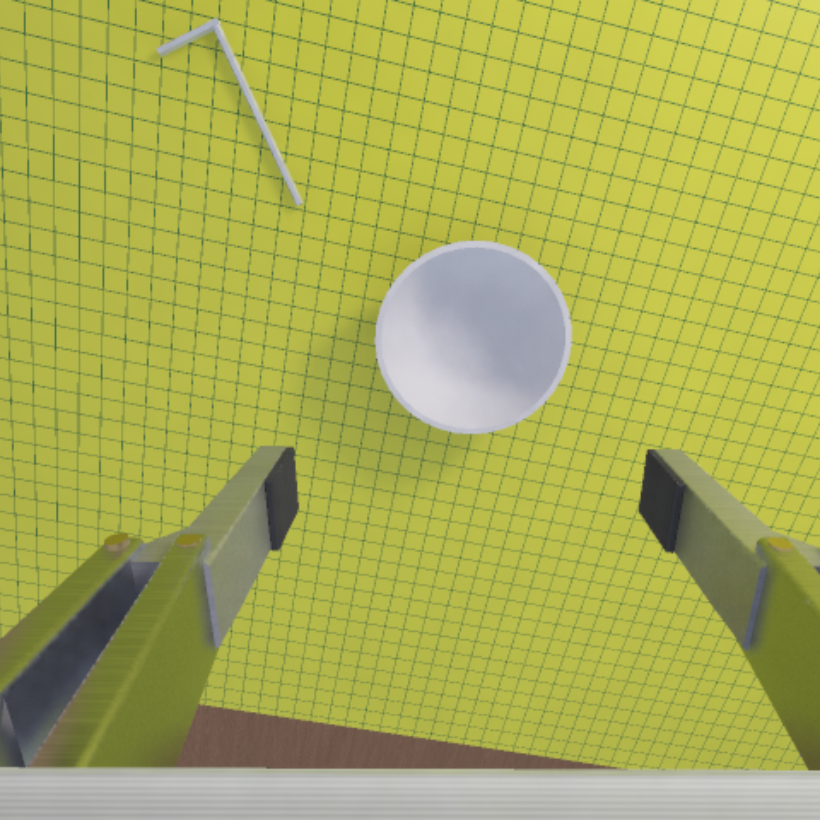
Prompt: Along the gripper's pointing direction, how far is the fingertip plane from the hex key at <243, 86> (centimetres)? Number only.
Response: 13.3

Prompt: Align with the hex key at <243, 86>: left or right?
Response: left

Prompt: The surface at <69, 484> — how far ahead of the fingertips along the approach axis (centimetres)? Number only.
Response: 13.7

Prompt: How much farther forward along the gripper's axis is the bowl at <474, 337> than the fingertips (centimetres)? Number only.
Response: 13.4

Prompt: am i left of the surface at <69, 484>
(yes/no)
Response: no

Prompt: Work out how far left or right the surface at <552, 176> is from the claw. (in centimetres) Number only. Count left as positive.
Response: -4.6

